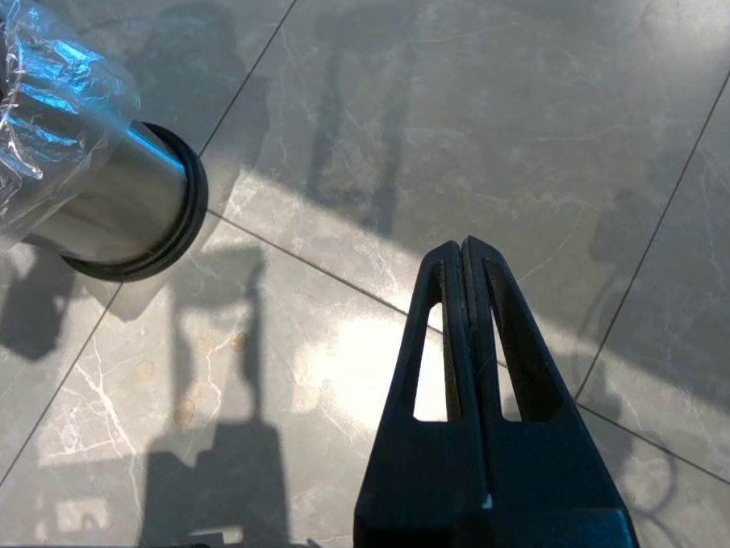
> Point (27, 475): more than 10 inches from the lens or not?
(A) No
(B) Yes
B
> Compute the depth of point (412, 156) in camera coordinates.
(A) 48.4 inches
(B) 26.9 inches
B
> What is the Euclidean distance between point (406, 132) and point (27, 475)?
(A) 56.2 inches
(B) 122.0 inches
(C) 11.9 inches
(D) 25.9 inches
D
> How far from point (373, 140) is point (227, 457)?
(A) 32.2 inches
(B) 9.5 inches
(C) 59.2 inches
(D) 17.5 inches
D
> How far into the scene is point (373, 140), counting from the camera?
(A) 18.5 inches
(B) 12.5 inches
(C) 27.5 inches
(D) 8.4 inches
C
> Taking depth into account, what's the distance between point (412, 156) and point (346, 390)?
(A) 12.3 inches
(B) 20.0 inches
A
